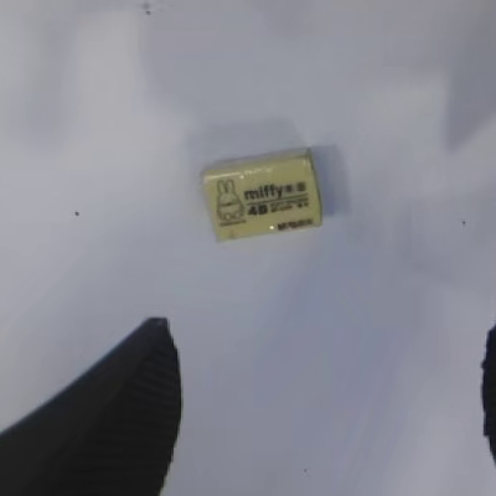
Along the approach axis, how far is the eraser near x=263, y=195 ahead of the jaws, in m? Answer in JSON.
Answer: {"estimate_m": 0.062}
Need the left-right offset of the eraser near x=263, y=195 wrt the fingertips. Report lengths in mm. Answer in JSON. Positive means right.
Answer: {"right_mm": -18}
